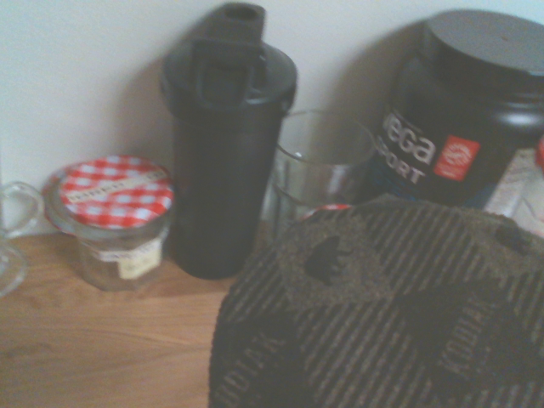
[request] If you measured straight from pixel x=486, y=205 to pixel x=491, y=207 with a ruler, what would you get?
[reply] 0.6 centimeters
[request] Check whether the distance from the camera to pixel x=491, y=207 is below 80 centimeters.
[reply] yes
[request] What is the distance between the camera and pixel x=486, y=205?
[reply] 46.4 centimeters
